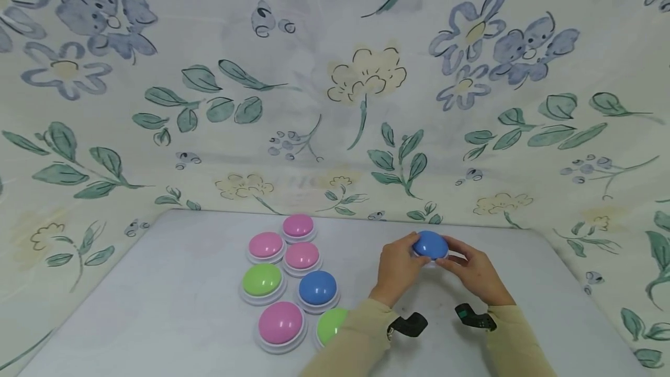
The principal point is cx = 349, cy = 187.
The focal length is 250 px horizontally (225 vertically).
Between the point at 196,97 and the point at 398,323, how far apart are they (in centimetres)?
53.3

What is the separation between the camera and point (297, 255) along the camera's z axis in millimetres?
557

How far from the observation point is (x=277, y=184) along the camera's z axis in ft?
1.950

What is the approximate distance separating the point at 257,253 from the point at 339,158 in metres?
0.291

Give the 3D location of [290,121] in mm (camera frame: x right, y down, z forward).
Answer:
(-113, -139, 482)

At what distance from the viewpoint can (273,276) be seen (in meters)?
0.506

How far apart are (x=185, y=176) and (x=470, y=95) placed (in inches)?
24.28

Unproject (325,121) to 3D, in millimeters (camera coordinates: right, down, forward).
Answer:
(-47, -139, 482)

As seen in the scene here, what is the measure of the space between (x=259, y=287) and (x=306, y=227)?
17.9 cm

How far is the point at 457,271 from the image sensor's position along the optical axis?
471 millimetres

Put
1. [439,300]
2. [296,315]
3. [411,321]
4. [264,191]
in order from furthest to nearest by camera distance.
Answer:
[264,191] → [439,300] → [296,315] → [411,321]

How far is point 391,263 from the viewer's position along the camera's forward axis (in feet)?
1.433

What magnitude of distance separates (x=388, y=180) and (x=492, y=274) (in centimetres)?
28.3

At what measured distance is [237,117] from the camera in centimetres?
46.8

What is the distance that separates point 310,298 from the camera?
1.570 ft

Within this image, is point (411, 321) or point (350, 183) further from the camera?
point (350, 183)

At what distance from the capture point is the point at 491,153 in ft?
1.738

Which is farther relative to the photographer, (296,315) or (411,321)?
(296,315)

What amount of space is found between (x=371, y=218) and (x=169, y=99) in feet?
1.665

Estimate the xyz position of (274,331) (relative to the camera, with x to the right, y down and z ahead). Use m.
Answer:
(-0.126, 0.264, 0.420)

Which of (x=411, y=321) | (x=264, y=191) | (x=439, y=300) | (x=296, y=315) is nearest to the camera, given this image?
(x=411, y=321)

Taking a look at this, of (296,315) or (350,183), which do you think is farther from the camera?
(350,183)

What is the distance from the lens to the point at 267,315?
0.433 m
